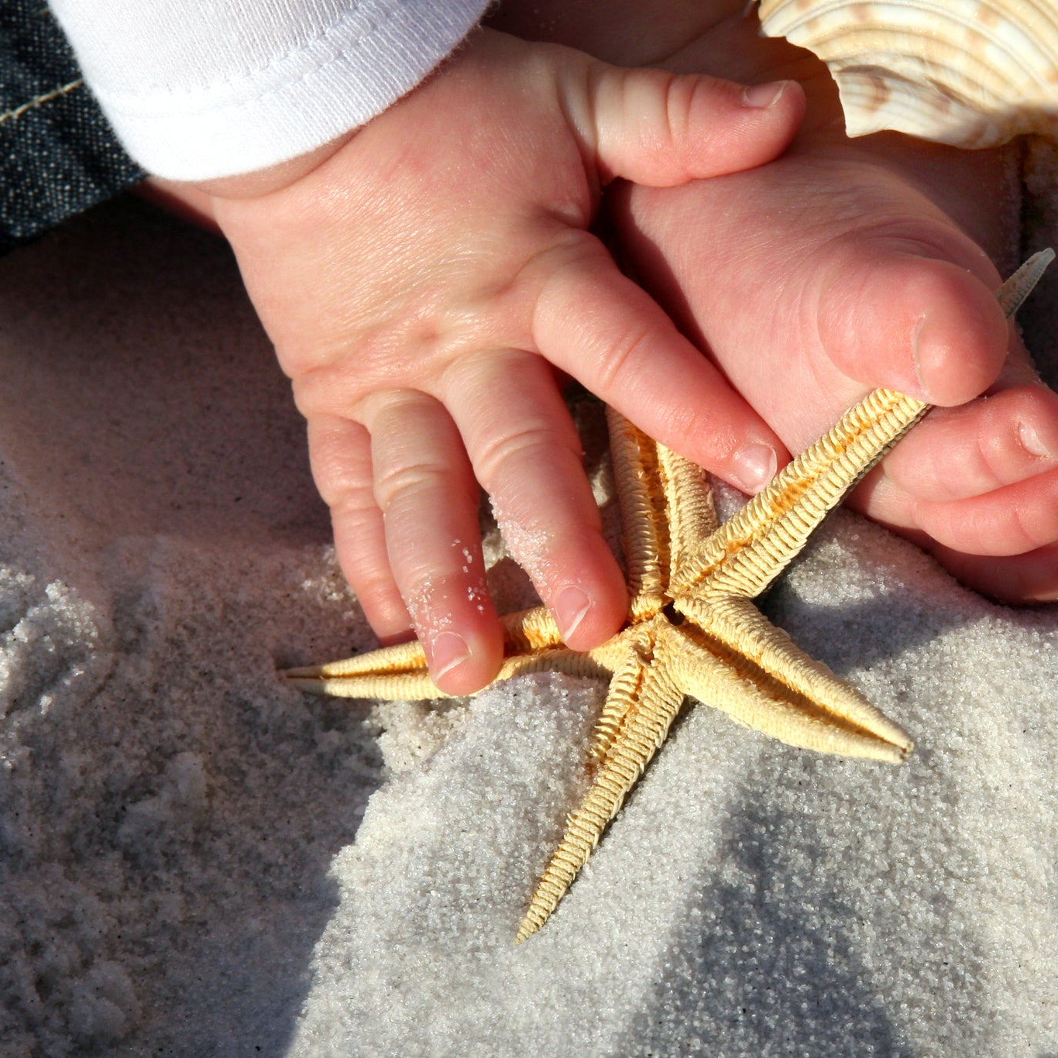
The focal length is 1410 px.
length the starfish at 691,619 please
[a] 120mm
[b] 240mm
a
